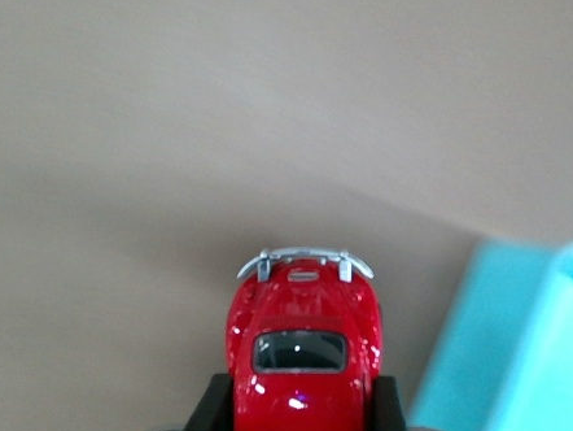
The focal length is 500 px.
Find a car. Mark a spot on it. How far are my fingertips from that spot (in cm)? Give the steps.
Where the fingertips would meet: at (307, 405), depth ≈ 16.4 cm
Car: at (304, 336), depth ≈ 13.0 cm
Ahead = object depth - fingertip depth = 13.0 - 16.4 = -3.4 cm
Right of the fingertips ≈ 0.1 cm
Down from the fingertips ≈ -3.0 cm
Straight-line distance = √(ahead² + right² + down²) = √((-3.4)² + 0.1² + (-3.0)²) = 4.5 cm
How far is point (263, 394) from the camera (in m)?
0.124
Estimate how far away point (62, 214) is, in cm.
26.8
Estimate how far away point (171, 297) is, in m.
0.278
